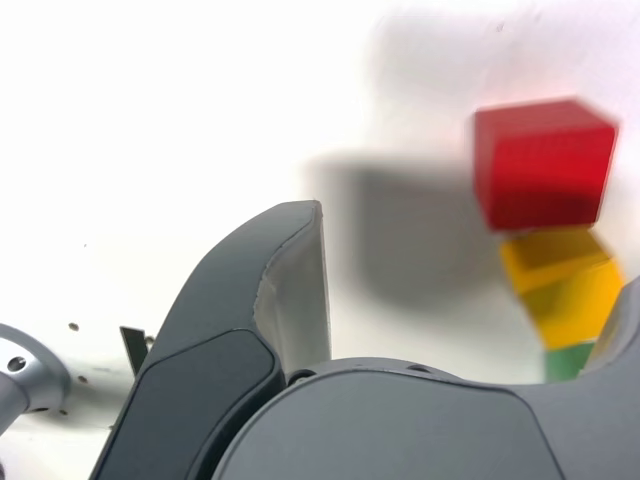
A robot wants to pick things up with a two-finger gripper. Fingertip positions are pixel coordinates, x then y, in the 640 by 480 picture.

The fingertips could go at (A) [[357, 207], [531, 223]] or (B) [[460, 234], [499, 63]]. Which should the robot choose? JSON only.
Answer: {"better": "B", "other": "slips"}

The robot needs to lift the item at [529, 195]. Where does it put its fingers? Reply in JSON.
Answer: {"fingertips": [[428, 155], [631, 159]]}

